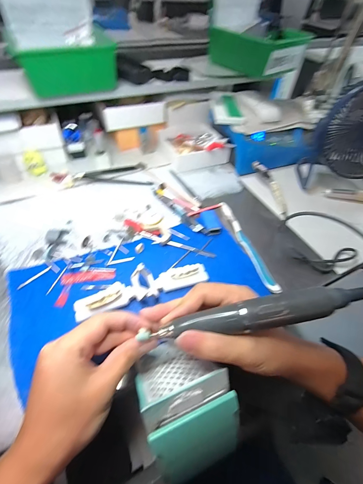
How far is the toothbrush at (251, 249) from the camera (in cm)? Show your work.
Edge pixels: (220, 204), (277, 293)
Actual span across the line of sight ≈ 16.5 cm
Span in the image = √((277 − 220)² + (293 − 204)²) = 106 px
Focal length ≈ 240 px
Depth = focal length × actual span ÷ span in the image = 240 × 16.5 ÷ 106 = 37.4 cm
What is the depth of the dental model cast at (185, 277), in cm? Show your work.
Edge pixels: (156, 283), (206, 271)
Actual span across the line of sight ≈ 7.0 cm
Span in the image = √((206 − 156)² + (283 − 271)²) = 51 px
Depth = focal length × actual span ÷ span in the image = 240 × 7.0 ÷ 51 = 32.9 cm
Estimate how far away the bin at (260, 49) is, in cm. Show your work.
Edge pixels: (208, 51), (304, 53)
Actual span across the line of sight ≈ 21.3 cm
Span in the image = √((304 − 208)² + (53 − 51)²) = 96 px
Depth = focal length × actual span ÷ span in the image = 240 × 21.3 ÷ 96 = 53.2 cm
